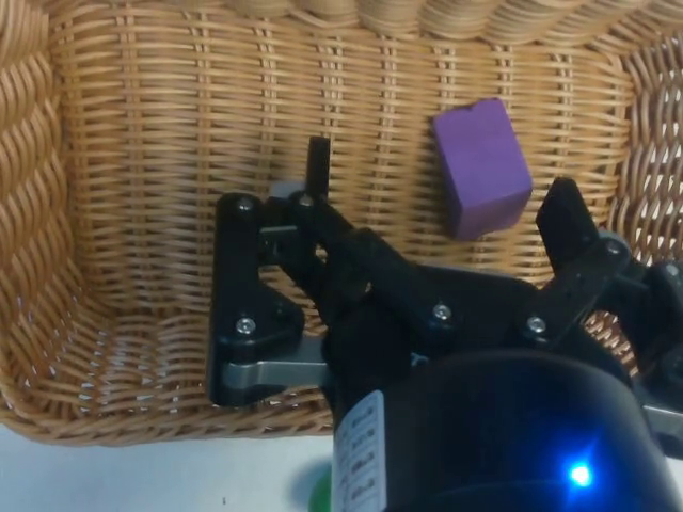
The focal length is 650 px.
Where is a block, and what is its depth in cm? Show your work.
Position in the image: (489, 184)
Edges: (474, 105), (495, 231)
Apparent span = √((495 - 474)² + (231 - 105)²) = 128 px
Actual span ≈ 5.4 cm
Distance from the camera = focal length × actual span / apparent span = 650 × 5.4 / 128 = 27.4 cm
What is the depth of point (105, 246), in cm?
26.8
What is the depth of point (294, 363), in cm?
14.5
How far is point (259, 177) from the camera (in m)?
0.266
